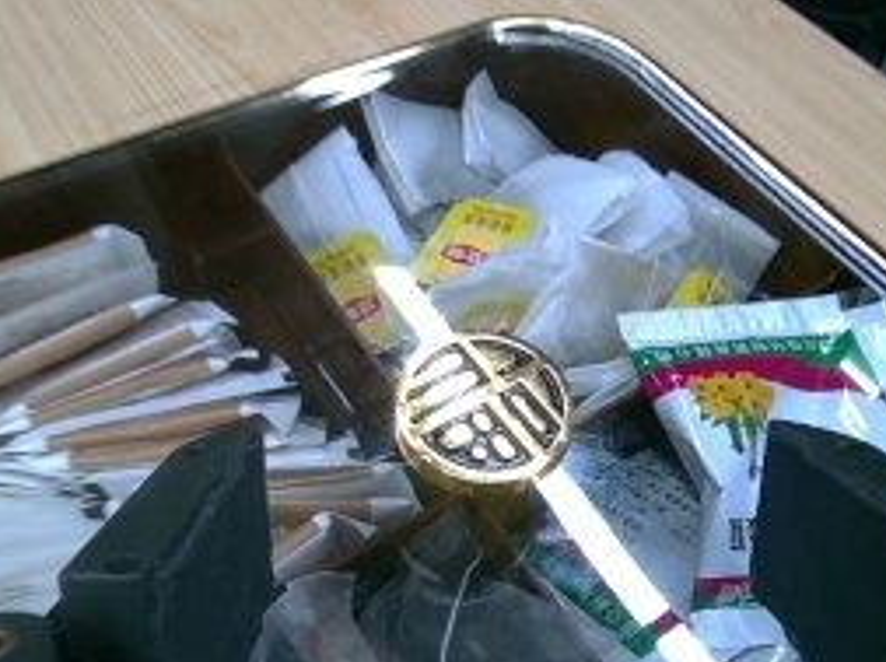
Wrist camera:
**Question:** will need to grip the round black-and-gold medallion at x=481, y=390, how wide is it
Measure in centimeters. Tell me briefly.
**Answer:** The width of the round black-and-gold medallion at x=481, y=390 is 3.1 centimeters.

